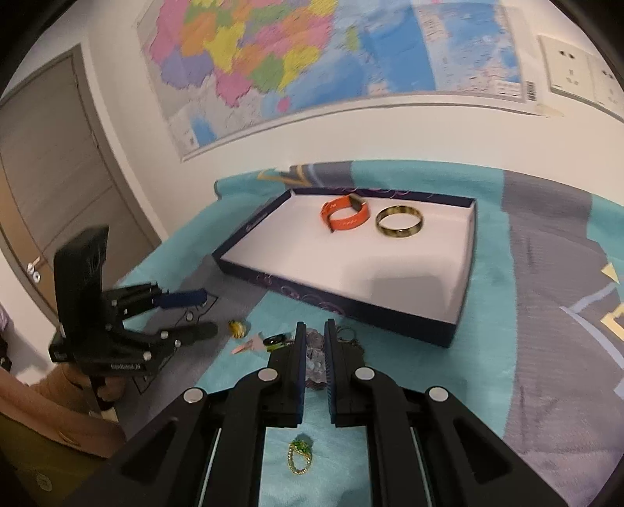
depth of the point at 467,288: 6 inches
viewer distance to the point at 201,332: 7 inches
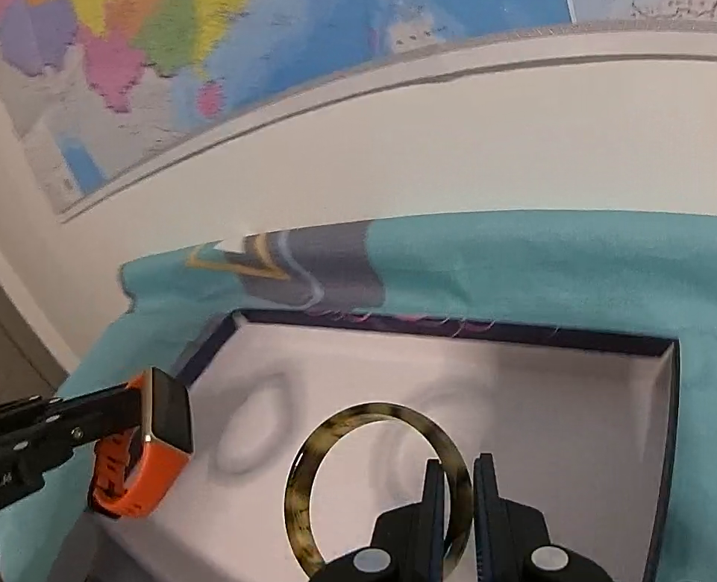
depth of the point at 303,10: 10 inches
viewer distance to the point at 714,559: 4 inches
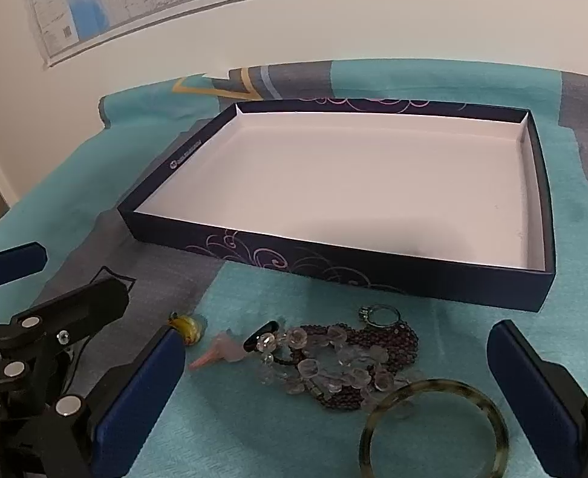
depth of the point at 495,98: 13 inches
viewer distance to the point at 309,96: 16 inches
